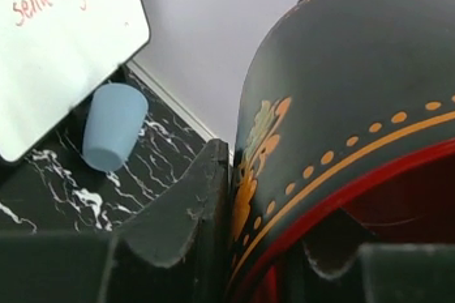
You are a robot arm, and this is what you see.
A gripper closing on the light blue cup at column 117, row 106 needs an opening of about 7.0 centimeters.
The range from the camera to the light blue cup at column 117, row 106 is 68.5 centimeters.
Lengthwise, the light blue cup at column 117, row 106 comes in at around 11.8 centimeters.
